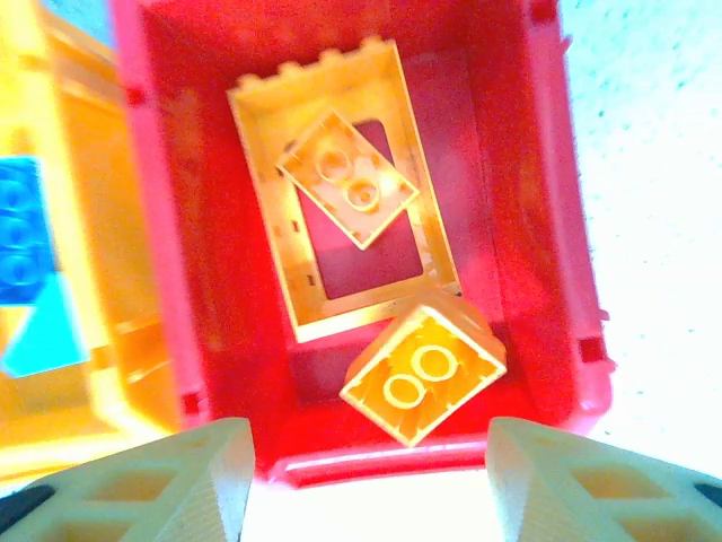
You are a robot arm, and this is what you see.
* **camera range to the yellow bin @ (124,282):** 6 inches
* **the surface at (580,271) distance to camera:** 5 inches
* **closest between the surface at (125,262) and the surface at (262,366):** the surface at (125,262)
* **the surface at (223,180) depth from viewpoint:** 6 inches
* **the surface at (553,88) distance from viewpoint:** 4 inches
